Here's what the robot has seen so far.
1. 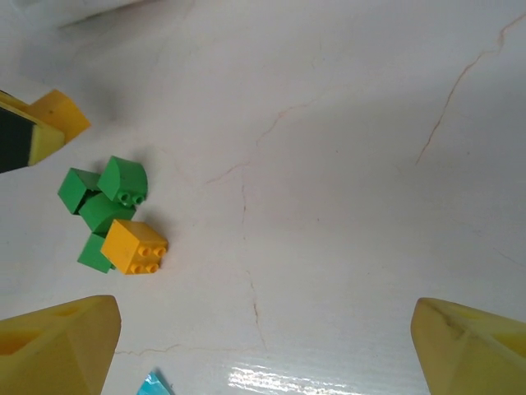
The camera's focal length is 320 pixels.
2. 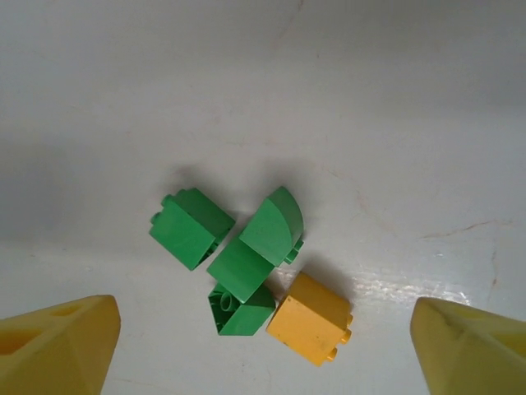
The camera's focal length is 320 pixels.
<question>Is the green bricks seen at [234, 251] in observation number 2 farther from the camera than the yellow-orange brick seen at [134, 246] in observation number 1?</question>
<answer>no</answer>
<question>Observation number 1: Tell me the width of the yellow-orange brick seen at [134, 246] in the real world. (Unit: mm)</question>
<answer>49 mm</answer>
